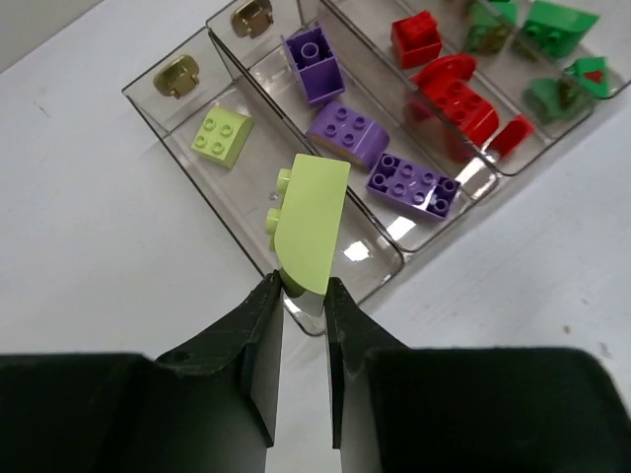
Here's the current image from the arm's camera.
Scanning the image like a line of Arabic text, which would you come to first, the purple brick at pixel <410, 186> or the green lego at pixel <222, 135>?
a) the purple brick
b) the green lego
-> a)
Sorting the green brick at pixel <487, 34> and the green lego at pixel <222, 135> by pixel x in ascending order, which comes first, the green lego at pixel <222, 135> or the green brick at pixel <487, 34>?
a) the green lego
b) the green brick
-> a)
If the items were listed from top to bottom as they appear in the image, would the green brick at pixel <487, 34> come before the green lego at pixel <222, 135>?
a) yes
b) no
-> a)
